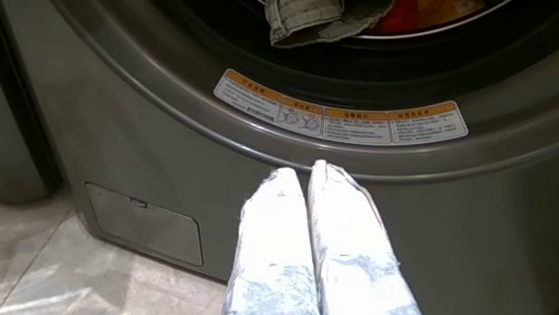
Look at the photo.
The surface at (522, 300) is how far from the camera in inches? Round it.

26 in

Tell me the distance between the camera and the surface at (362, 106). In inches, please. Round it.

22 in

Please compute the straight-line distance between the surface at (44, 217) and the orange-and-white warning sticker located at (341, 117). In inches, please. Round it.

21 in

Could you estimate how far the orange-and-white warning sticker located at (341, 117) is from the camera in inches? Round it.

22 in

